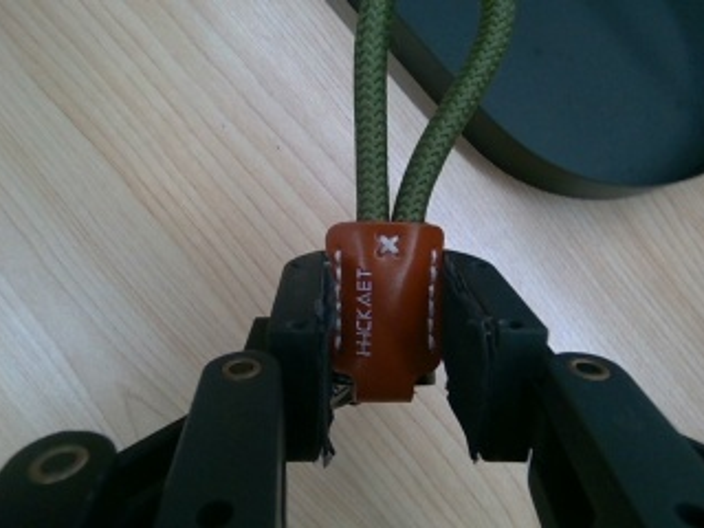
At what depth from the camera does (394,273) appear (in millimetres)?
94

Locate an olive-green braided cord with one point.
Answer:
(452,115)

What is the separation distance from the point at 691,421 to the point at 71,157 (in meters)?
0.290

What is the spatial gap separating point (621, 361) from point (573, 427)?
16.8 cm

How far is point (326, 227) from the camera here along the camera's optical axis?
0.677ft

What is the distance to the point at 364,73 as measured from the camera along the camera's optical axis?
0.098 metres

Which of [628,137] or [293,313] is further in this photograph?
[628,137]

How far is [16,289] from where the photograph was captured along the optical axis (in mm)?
203

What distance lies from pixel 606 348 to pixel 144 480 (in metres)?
0.196

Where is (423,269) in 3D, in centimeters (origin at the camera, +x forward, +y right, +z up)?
(9.5, 1.4, -0.1)

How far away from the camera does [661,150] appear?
21.0cm

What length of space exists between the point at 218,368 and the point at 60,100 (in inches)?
7.77

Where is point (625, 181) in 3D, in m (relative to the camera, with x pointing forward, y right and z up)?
(0.208, 0.119, 0.036)

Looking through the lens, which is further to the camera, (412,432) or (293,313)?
(412,432)

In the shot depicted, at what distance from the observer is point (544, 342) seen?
0.074m

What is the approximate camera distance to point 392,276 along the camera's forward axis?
9.4 centimetres

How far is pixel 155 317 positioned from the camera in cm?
20.3
